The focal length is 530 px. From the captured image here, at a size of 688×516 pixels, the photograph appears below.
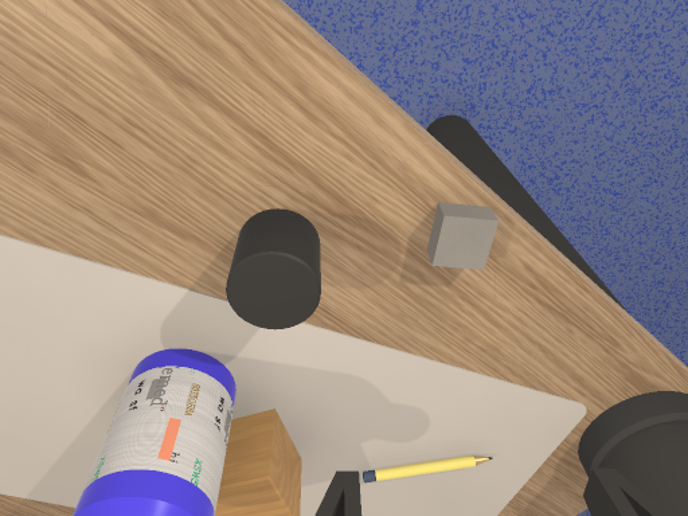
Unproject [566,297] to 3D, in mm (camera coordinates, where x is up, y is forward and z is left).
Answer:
(-22, 300, -126)

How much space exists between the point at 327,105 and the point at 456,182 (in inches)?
2.89

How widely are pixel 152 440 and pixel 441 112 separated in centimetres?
75.1

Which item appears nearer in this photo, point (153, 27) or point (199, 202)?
point (153, 27)

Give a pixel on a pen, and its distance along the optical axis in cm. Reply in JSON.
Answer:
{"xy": [423, 468], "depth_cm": 36.0}

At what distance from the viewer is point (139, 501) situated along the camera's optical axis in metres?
0.223

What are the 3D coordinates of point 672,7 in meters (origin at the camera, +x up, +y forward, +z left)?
(0.382, 0.811, -0.501)

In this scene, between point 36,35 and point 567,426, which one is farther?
point 567,426

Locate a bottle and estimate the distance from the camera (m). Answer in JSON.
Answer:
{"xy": [164, 440], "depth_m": 0.250}

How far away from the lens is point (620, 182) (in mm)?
958

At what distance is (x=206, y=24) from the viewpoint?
0.220m

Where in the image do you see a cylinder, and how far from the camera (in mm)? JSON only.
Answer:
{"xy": [276, 270], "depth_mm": 231}

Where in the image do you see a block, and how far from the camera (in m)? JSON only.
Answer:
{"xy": [461, 235], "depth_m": 0.259}

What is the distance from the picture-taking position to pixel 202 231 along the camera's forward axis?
10.58 inches

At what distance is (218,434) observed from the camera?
27.6cm

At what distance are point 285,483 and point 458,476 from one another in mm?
133

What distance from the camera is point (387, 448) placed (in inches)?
14.04

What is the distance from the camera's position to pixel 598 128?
2.967 ft

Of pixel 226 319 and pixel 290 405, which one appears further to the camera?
pixel 290 405

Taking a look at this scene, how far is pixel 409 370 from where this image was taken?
321 millimetres

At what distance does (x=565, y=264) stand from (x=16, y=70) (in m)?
0.280
